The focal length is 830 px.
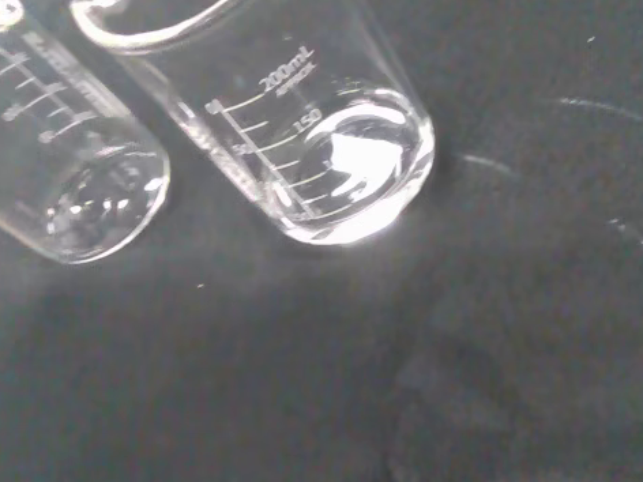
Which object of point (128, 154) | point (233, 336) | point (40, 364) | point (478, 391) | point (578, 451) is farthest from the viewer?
point (128, 154)

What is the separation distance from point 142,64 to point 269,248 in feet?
0.291

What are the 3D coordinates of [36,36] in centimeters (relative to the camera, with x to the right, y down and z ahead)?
(-9.9, -7.2, 30.3)

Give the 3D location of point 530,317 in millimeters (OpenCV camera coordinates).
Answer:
(56, 21, 221)

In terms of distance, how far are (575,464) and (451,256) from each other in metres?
0.073

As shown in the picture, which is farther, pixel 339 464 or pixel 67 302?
pixel 67 302

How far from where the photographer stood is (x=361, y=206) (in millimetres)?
256

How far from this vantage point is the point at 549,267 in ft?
0.743

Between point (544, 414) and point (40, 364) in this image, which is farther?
point (40, 364)

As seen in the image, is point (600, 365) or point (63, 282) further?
point (63, 282)

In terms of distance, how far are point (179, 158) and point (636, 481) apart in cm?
21.1

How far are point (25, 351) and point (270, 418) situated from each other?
116mm

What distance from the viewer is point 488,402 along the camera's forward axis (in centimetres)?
21.4

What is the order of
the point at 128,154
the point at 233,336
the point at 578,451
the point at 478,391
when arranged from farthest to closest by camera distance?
1. the point at 128,154
2. the point at 233,336
3. the point at 478,391
4. the point at 578,451

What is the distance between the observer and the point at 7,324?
0.326 metres

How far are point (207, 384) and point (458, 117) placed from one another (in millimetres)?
118

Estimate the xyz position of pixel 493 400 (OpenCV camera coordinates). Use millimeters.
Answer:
(45, 42, 213)

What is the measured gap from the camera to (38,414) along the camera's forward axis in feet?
0.957

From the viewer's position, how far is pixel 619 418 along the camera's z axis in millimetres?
196

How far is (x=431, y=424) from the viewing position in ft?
0.716

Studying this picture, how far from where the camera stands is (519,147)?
25.4 cm

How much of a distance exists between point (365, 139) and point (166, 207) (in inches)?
4.12

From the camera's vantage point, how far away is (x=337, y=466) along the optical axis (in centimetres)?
22.5
